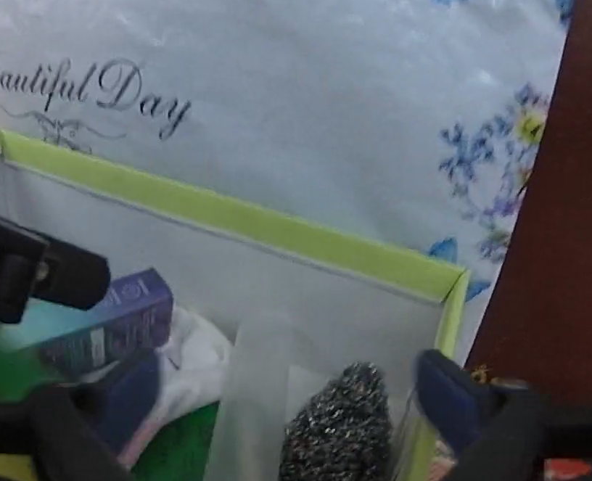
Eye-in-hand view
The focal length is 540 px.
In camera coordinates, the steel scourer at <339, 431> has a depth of 8.1 inches.
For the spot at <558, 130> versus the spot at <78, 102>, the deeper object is the spot at <78, 102>.
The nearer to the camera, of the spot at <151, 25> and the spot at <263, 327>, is the spot at <151, 25>.
